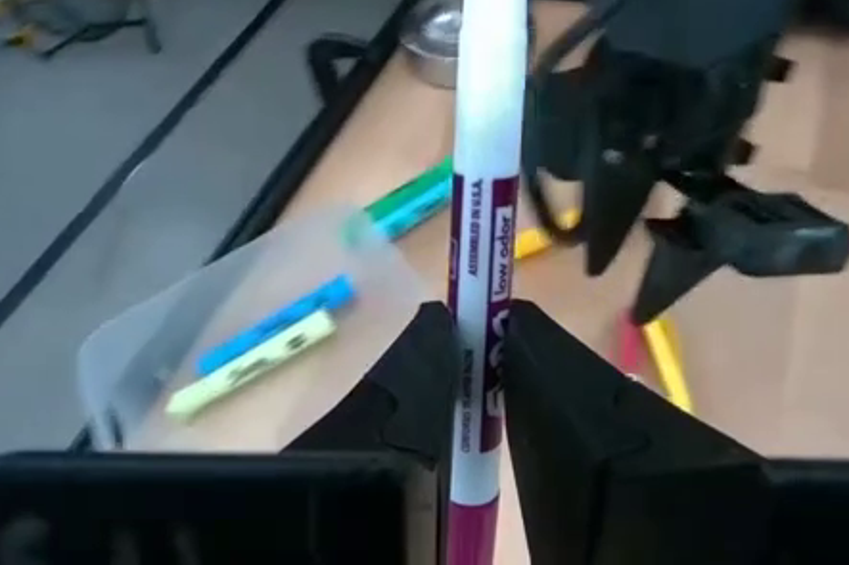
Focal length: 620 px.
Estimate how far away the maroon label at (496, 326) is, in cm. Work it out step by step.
Real span: about 4.5 cm
Edges: (490, 449), (504, 181)
Span in the image = sqrt((504 - 490)^2 + (449 - 181)^2) = 268 px
Depth = focal length * real span / span in the image = 620 * 4.5 / 268 = 10.4 cm
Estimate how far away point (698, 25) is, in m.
0.217
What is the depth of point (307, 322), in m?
0.429
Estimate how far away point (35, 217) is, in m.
1.966
